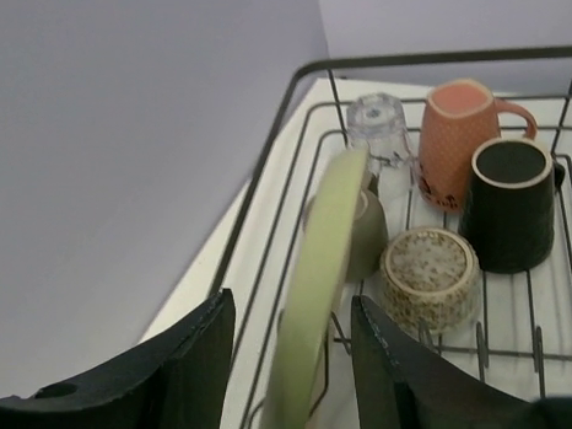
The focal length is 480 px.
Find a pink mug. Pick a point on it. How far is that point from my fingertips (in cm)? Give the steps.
Where the fingertips would meet: at (290, 305), depth ≈ 14.9 cm
Pink mug: at (459, 134), depth ≈ 34.6 cm
Ahead = object depth − fingertip depth = 34.6 − 14.9 = 19.7 cm
Right of the fingertips ≈ 11.4 cm
Down from the fingertips ≈ -9.9 cm
Distance = √(ahead² + right² + down²) = √(19.7² + 11.4² + (-9.9)²) = 24.8 cm
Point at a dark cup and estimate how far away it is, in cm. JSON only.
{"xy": [512, 196], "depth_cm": 30.5}
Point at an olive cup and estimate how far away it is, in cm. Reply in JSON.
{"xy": [370, 235], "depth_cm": 34.7}
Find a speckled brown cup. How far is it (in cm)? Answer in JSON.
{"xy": [429, 275], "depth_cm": 31.9}
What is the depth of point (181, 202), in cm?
41.9
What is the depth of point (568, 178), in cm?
42.3
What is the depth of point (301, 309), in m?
0.152
